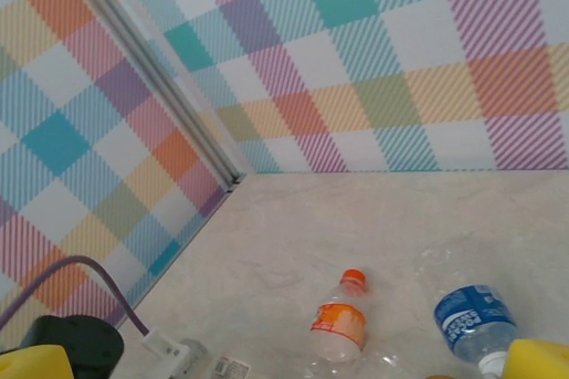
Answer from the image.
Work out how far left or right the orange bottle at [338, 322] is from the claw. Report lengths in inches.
right 2.5
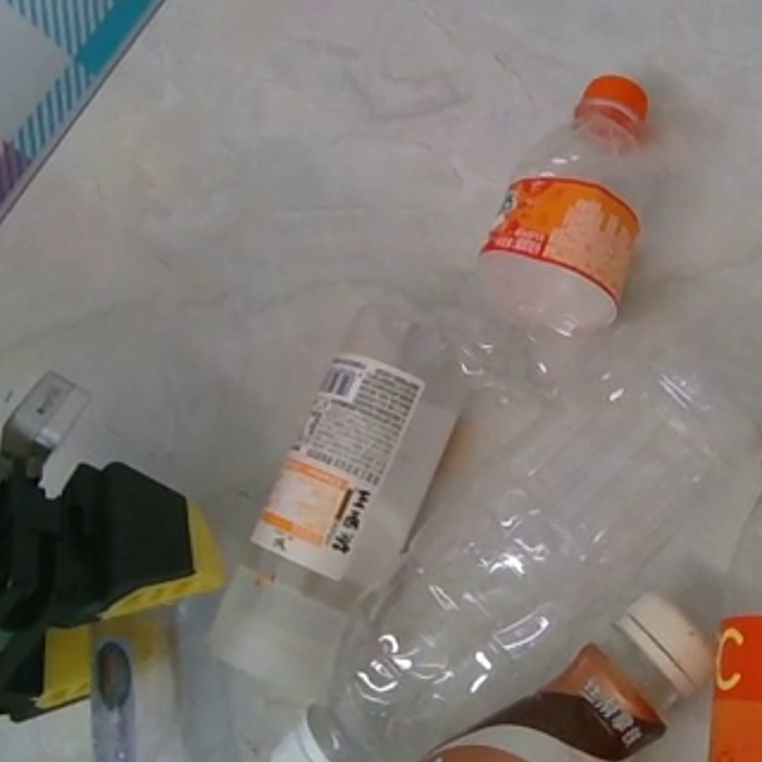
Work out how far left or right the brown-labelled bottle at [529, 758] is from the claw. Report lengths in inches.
right 1.1
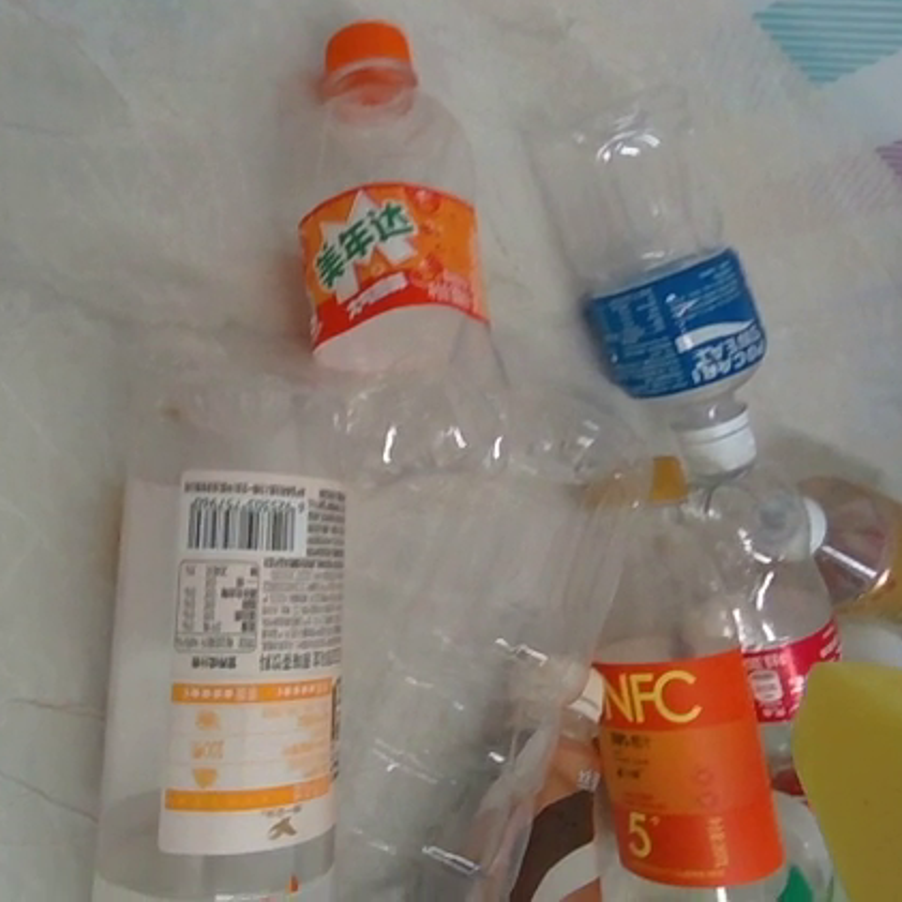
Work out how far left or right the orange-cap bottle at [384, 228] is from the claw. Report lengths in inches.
right 0.2
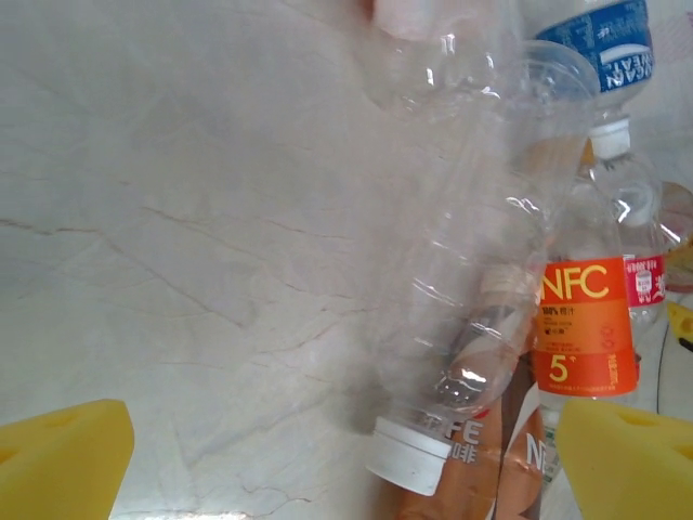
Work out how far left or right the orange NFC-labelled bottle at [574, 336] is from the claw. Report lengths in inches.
right 5.1
